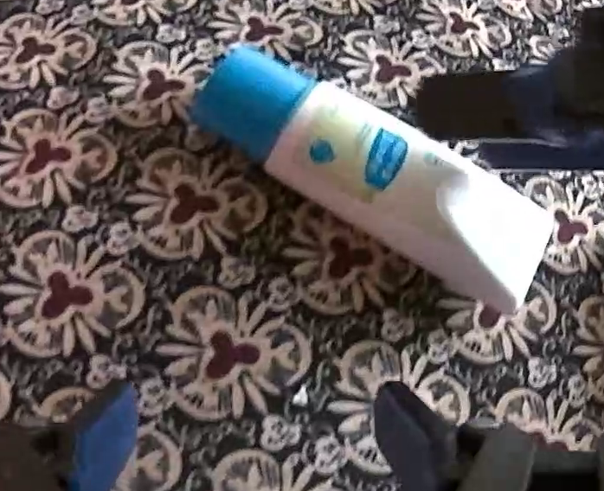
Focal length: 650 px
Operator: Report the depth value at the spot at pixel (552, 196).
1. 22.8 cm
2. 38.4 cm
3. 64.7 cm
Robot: 1.
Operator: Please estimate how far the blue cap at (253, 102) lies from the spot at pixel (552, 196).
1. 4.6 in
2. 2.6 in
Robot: 1.
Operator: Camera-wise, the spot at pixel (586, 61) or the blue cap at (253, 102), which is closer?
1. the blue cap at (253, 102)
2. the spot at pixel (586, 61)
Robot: 2.
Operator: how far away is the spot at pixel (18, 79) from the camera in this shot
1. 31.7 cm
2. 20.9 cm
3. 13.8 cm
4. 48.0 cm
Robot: 2.
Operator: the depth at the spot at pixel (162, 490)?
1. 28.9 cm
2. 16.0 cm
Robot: 2.
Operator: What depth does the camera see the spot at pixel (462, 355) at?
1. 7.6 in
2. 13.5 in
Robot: 1.
